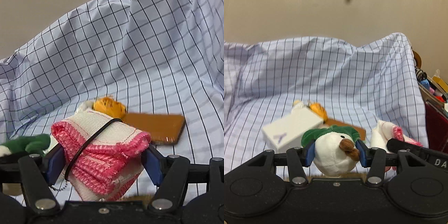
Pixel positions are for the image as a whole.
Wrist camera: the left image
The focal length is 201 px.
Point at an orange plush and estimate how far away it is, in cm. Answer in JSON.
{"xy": [110, 106], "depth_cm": 46.0}
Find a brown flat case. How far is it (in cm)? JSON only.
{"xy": [159, 128], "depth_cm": 38.6}
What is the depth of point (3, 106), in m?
0.604
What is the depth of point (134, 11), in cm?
49.1
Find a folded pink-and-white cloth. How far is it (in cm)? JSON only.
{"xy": [105, 149], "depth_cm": 11.9}
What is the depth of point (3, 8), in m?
0.568
